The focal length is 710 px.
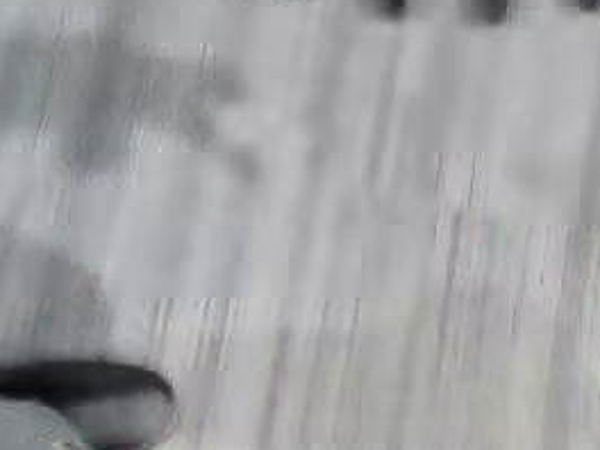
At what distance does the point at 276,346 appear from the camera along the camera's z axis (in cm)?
62.0

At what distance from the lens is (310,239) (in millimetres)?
623

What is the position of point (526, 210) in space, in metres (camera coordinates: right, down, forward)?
(0.207, -0.012, 0.626)

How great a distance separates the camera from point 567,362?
2.056 feet

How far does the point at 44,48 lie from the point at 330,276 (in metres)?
0.294

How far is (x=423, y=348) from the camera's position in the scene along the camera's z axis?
2.035 ft

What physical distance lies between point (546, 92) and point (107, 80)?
1.254ft

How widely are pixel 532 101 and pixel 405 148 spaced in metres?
0.131

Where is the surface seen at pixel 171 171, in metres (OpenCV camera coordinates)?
(-0.104, -0.046, 0.627)

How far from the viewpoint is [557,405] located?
2.052ft

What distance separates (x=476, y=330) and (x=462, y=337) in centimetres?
1.4

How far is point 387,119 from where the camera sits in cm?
62.0

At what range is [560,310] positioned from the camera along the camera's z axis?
0.627 m

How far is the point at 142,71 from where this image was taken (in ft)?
2.029

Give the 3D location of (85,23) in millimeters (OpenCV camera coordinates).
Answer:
(-170, -165, 610)

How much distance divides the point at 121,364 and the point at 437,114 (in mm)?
329

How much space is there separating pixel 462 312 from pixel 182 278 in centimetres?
24.0

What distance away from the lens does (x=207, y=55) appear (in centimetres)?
62.4
